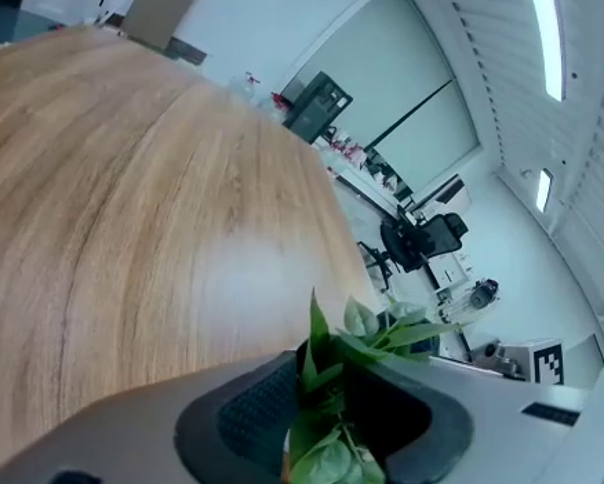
What's the depth of the spot at pixel <149, 253> in this frame?
A: 8.4 cm
B: 5.3 cm
C: 13.4 cm
D: 21.4 cm
-> D
Please compute the straight-line distance between the spot at pixel <149, 253> and the spot at pixel <306, 157>.
A: 36.2 cm
B: 65.1 cm
-> B
What is the direct line distance between the spot at pixel <142, 200> and the spot at pixel <193, 313>?
A: 16.4 cm
B: 7.8 cm
C: 72.7 cm
D: 34.6 cm
-> A
